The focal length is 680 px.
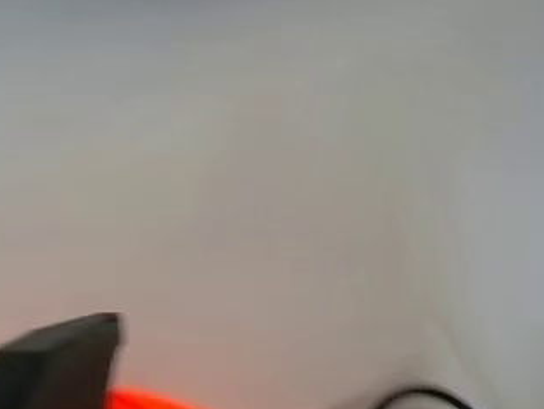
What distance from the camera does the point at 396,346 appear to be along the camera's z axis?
6.04 inches

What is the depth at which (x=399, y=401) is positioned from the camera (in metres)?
0.15

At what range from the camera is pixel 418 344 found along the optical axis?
15.4cm

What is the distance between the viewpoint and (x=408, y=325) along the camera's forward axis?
0.16 meters

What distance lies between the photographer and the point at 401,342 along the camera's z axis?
0.505 ft

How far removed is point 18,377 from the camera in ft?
0.24

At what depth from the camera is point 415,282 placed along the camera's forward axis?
0.533 ft

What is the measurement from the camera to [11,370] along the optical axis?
74 mm
